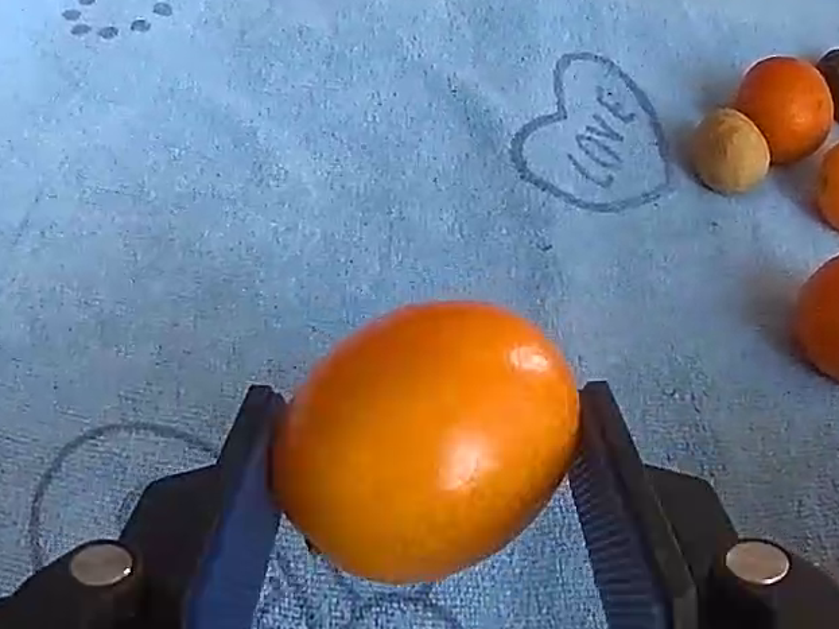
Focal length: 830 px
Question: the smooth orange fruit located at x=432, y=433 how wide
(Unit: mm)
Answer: 41

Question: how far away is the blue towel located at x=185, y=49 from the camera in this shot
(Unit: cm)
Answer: 28.5

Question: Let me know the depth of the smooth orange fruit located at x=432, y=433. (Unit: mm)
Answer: 98

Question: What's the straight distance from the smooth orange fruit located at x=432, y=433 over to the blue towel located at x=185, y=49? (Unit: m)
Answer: 0.222

